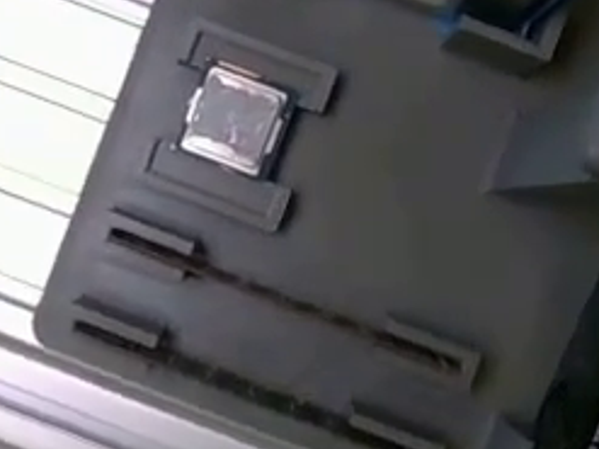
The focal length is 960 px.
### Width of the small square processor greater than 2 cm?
Yep.

